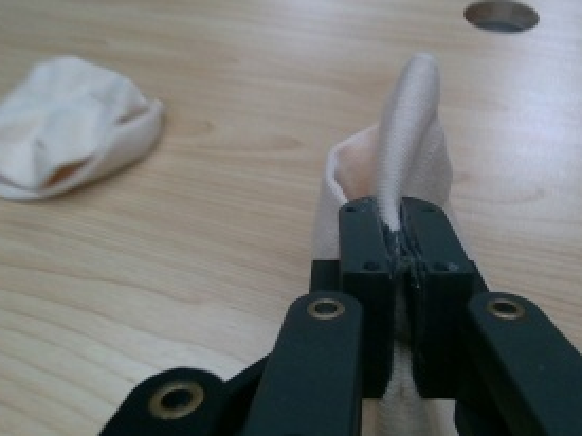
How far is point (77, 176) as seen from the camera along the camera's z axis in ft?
0.72

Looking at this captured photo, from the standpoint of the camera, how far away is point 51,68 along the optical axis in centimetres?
27.2

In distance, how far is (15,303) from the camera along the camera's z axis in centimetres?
19.1

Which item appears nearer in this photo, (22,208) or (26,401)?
(26,401)

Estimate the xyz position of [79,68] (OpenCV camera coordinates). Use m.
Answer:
(-0.116, -0.083, 0.271)

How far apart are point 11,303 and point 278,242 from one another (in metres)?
0.10

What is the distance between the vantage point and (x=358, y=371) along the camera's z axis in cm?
5.8

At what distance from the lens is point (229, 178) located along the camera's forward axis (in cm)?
22.2

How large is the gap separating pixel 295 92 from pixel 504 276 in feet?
0.51

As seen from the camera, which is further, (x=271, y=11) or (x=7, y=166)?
(x=271, y=11)

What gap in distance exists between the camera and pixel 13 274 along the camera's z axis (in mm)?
201

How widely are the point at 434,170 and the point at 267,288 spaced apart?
78 mm

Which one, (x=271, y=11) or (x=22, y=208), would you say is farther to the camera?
(x=271, y=11)

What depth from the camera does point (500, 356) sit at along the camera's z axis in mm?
57

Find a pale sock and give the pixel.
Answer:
(409, 142)

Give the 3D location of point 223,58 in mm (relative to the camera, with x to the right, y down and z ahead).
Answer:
(-41, -100, 294)

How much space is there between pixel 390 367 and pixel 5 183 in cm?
21.8

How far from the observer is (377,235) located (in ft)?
0.28
